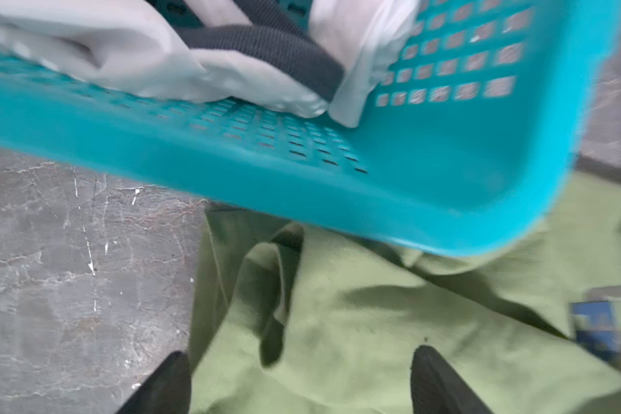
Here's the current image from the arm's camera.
The teal basket located at (481, 82) would fall on which page of a book spread, right or left, if the image is printed as-is?
Answer:
right
If the robot grabbed at the view's centre and missed the teal basket located at (481, 82), on which side of the teal basket located at (481, 82) did that attempt land, left or right?
Answer:
left
